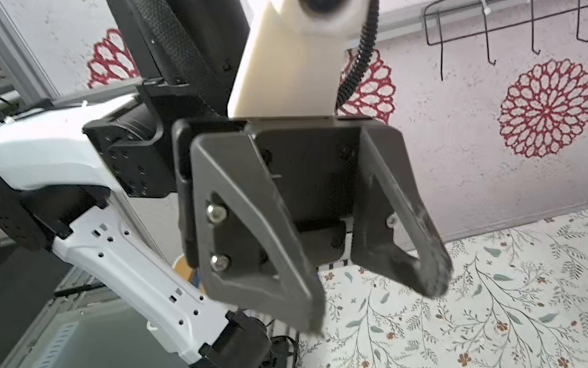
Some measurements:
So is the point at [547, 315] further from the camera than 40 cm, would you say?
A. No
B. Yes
B
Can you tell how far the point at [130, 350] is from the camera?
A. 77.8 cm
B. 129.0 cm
A
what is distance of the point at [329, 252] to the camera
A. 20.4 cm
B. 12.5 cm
A
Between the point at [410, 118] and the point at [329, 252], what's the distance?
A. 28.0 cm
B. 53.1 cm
B
